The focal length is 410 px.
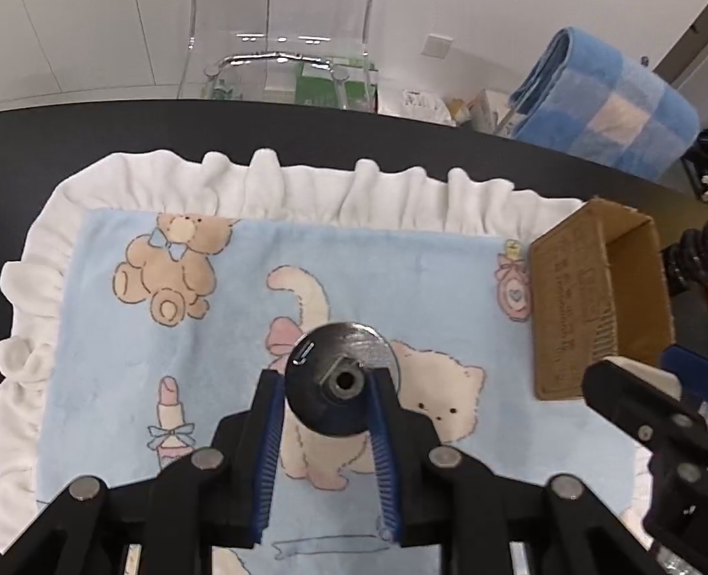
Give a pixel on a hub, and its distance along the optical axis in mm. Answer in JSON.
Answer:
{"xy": [339, 388], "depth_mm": 129}

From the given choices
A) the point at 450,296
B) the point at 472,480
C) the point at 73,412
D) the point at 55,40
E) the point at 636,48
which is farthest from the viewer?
the point at 636,48

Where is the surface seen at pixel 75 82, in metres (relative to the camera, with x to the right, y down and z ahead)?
(-1.071, -0.799, 1.162)

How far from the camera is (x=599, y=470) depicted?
0.42m

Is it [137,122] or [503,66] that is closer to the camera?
[137,122]

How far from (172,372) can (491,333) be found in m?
0.35

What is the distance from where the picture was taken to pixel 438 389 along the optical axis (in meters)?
0.42

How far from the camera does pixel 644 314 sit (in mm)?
390

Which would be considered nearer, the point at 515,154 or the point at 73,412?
the point at 73,412

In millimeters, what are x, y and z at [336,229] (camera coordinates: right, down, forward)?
(-19, -64, 451)

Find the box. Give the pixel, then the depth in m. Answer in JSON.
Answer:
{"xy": [569, 314], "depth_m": 0.397}

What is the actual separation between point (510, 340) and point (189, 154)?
44.9 cm

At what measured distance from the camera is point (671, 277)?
52.8 centimetres

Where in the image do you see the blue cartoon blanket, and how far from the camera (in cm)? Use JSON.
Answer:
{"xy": [248, 300], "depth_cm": 40.7}

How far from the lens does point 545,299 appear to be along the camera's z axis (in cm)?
44.4

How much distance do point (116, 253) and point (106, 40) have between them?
119.2cm

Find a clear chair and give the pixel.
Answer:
(283, 1)

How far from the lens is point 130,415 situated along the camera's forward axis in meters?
0.34

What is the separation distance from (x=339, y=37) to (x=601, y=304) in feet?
3.13

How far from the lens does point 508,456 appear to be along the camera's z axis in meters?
0.41

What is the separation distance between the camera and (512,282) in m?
0.48
